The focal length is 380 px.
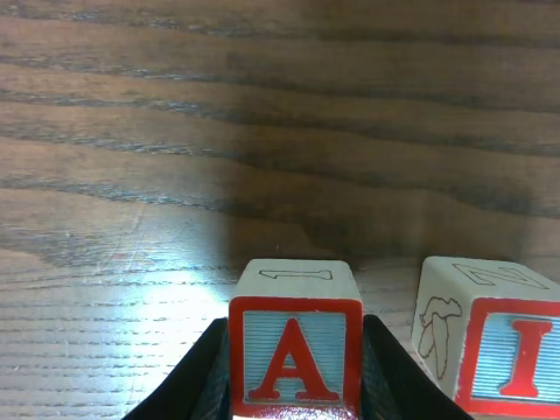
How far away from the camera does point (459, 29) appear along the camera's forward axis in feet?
0.336

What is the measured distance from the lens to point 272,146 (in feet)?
0.356

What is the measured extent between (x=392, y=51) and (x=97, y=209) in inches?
3.77

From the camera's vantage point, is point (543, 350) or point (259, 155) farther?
point (259, 155)

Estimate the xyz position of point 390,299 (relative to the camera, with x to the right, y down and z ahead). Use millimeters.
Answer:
(34, 28, 116)

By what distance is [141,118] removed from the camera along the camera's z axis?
0.108 metres

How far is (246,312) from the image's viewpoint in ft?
0.274

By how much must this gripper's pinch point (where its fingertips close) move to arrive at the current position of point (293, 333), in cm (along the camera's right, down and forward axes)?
(0.1, -0.7, -1.1)

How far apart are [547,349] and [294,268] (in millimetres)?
63

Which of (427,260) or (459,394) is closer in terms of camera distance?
(459,394)

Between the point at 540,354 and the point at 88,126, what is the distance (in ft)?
0.428

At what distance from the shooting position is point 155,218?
4.43 inches

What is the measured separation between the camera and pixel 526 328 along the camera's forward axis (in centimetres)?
8.5

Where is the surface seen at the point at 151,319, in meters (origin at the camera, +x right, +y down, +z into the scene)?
(-0.040, 0.034, 0.118)

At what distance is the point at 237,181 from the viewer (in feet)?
0.362

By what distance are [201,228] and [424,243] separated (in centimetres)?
6.7

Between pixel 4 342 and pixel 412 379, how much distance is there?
4.88 inches

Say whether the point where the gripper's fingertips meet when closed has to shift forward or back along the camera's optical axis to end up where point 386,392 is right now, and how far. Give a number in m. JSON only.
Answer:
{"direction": "back", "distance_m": 0.031}

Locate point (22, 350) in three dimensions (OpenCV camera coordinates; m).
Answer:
(-0.081, 0.044, 0.121)

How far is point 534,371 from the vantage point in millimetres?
87

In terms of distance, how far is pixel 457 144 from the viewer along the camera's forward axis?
4.24 inches

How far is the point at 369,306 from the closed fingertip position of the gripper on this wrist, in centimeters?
3.4

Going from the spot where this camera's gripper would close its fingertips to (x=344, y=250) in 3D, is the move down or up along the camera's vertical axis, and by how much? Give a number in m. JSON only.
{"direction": "up", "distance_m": 0.022}

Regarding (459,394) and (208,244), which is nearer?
(459,394)
